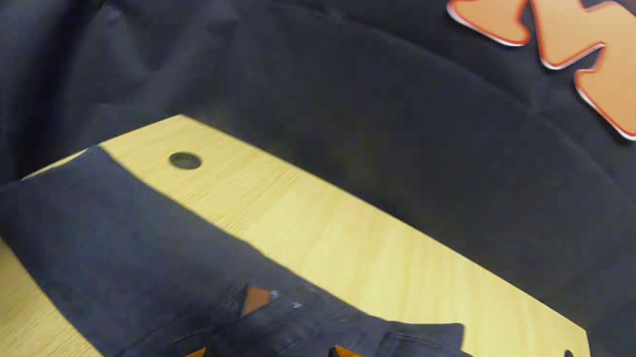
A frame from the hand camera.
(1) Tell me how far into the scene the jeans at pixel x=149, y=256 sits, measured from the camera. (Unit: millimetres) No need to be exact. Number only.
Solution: 280
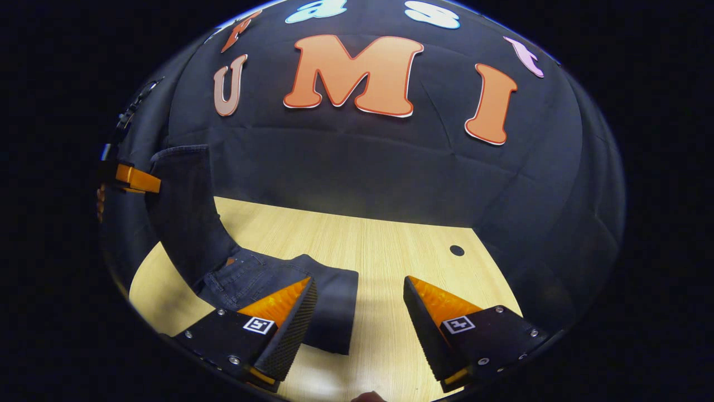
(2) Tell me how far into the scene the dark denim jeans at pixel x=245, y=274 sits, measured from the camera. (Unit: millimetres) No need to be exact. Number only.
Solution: 322
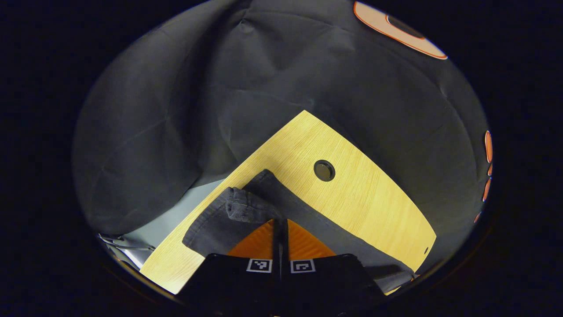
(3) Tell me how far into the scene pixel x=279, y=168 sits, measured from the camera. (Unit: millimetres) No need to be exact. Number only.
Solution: 288
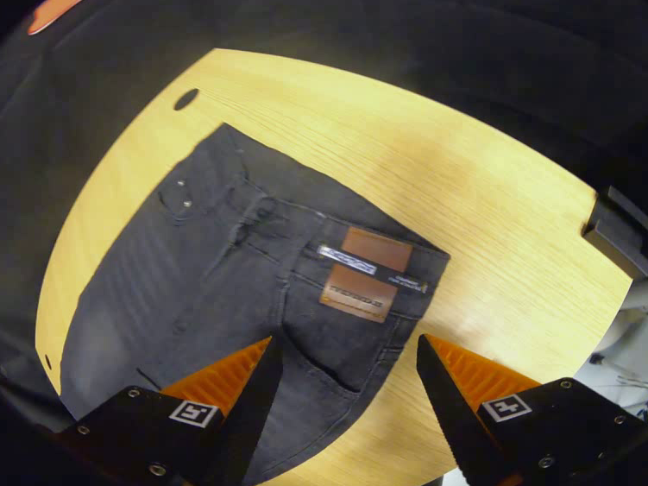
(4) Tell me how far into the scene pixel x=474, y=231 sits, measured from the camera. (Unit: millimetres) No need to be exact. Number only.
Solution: 195
